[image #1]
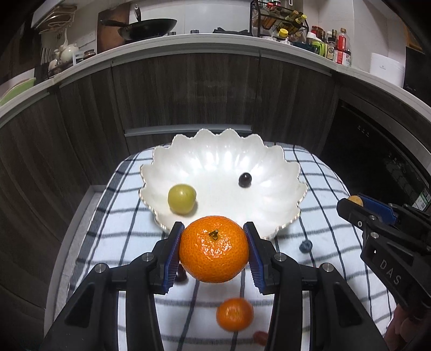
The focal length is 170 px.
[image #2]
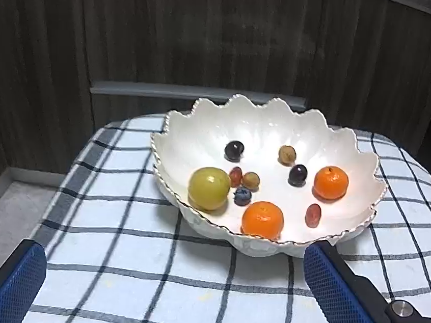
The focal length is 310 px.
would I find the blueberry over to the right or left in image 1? right
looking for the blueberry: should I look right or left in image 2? right
